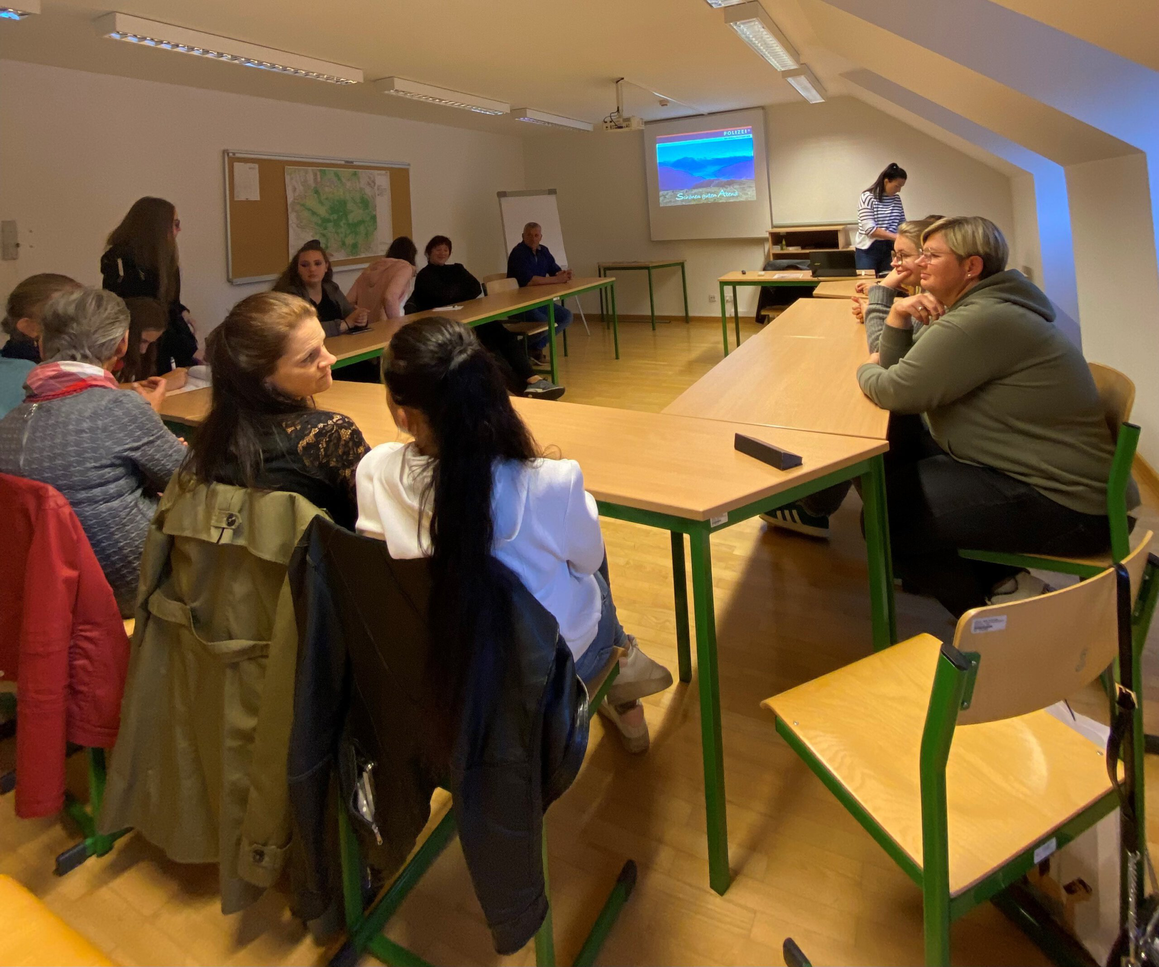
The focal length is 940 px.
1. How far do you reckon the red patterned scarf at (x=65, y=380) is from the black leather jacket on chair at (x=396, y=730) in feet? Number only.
4.6
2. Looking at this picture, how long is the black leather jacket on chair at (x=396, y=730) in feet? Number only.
3.0
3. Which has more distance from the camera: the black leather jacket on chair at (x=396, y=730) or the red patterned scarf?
red patterned scarf
